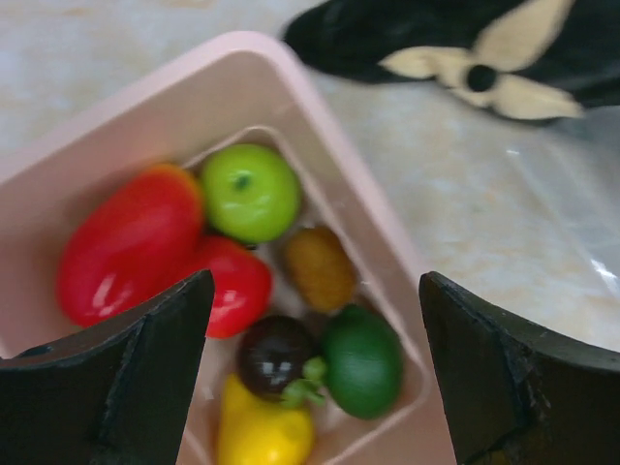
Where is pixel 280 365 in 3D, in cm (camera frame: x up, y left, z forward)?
(-9.4, 2.5, 26.9)

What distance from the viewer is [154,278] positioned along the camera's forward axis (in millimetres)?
233

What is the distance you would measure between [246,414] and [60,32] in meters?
0.37

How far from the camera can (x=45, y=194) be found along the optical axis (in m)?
0.21

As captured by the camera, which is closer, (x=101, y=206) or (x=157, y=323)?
(x=157, y=323)

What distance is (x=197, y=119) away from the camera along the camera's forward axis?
24.1cm

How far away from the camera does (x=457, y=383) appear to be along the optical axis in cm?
11.0

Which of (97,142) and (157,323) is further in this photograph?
(97,142)

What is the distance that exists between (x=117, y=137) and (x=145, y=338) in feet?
0.51

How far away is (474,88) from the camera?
31.6cm

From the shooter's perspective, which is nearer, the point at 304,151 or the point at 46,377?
the point at 46,377

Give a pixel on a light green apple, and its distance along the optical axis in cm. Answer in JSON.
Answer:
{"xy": [249, 190], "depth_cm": 26.9}

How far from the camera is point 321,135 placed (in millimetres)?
199

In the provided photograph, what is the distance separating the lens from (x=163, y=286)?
0.788ft

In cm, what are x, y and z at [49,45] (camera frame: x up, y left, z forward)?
(17.1, 24.1, 34.0)

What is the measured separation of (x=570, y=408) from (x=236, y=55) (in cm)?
20.3

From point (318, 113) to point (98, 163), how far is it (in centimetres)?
13.2

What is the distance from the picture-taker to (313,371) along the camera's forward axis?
27.0 cm
